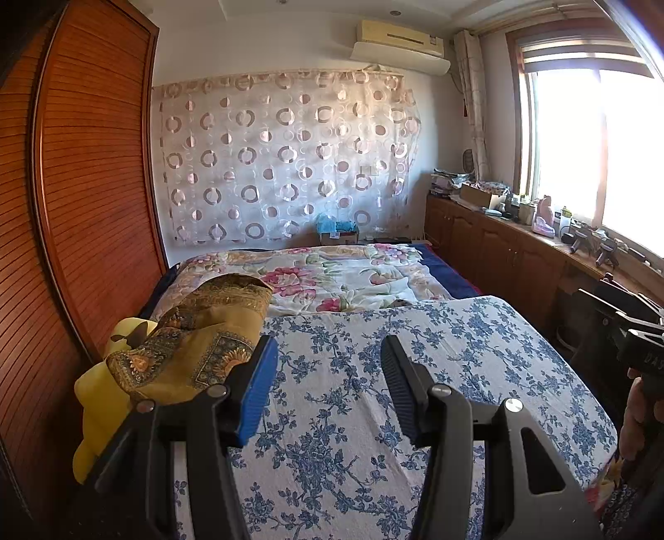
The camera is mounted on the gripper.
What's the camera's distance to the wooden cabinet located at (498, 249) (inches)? 55.0
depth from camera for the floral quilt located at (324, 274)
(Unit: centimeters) 123.5
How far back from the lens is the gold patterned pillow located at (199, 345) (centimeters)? 30.7
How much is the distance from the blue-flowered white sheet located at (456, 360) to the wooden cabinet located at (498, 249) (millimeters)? 1406
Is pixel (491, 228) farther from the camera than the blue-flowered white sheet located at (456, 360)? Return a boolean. True
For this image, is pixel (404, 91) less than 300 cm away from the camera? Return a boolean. True
